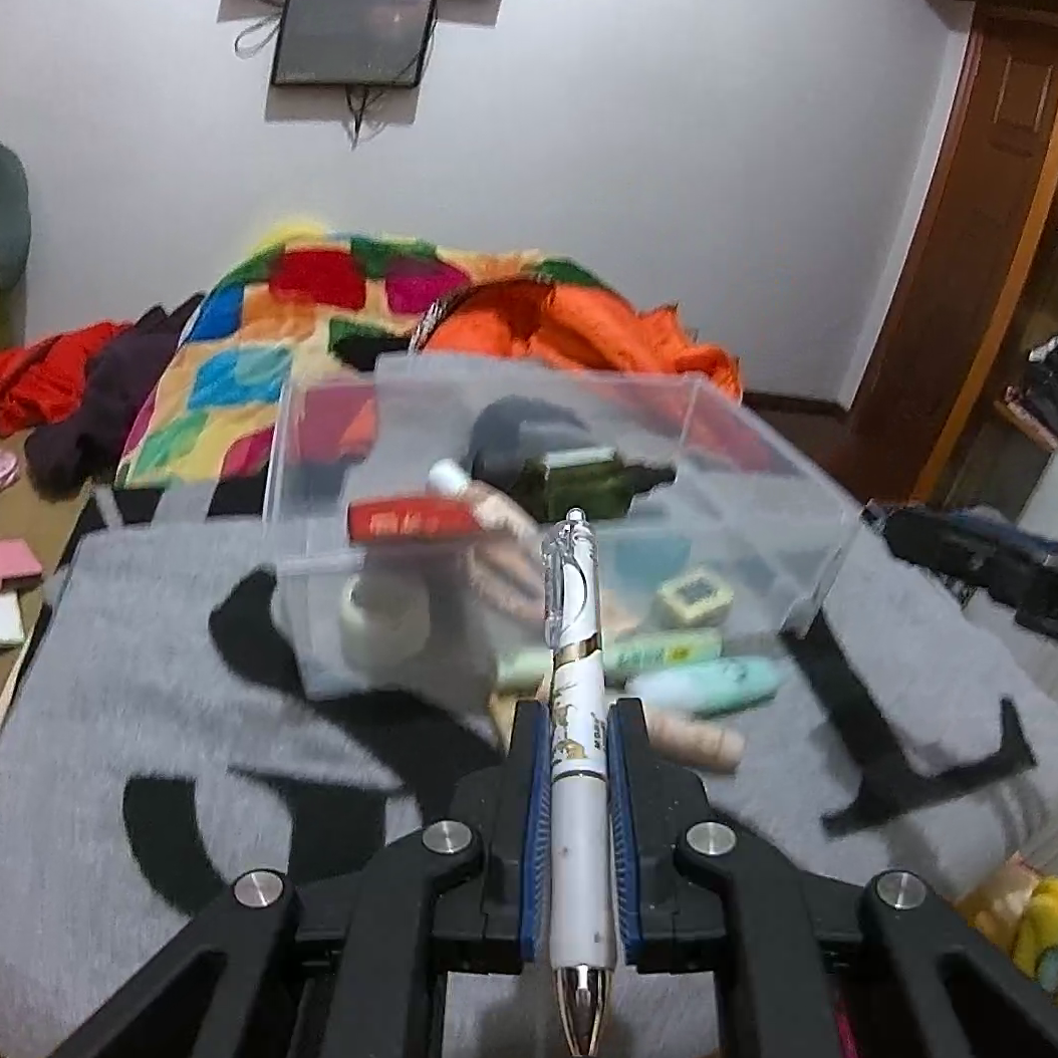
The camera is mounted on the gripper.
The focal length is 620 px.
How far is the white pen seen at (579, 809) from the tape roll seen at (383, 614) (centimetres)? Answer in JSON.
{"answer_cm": 13.8}
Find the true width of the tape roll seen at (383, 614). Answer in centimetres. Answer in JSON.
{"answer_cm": 3.4}
